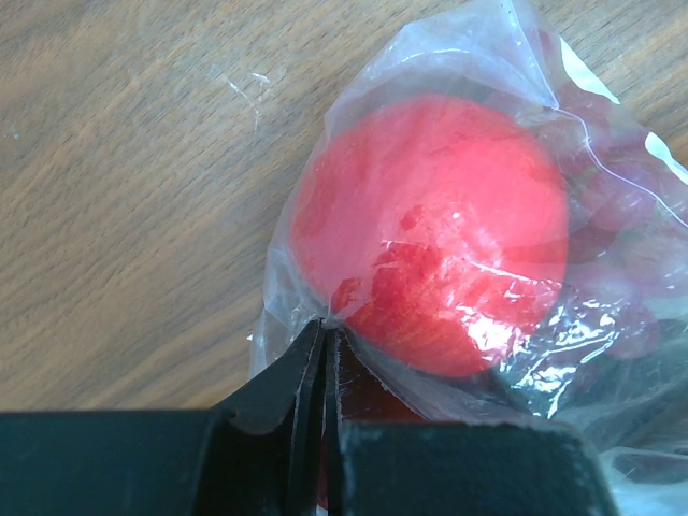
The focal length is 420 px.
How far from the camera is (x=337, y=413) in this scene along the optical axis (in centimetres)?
7.5

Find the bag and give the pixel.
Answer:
(602, 356)

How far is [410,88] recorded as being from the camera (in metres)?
0.140

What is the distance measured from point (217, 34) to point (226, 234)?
7.2 centimetres

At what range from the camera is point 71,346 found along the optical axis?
19.2cm

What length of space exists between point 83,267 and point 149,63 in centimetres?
8.9

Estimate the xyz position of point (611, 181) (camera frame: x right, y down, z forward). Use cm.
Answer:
(9.3, -2.9, 14.9)

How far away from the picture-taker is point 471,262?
0.105 m

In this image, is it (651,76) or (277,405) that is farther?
(651,76)

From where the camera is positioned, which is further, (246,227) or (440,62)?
(246,227)

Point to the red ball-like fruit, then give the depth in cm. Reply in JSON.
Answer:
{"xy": [430, 230], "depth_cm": 10.3}

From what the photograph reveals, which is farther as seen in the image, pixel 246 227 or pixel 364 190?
pixel 246 227

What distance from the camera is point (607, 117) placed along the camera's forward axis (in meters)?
0.146

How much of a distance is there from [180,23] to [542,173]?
0.123 m

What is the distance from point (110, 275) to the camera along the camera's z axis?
17.6cm

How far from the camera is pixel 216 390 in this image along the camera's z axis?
202 mm

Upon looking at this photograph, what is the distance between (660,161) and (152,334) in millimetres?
218

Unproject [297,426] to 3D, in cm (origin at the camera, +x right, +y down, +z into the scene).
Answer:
(-0.9, 2.6, 6.7)

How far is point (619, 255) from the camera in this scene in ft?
0.512
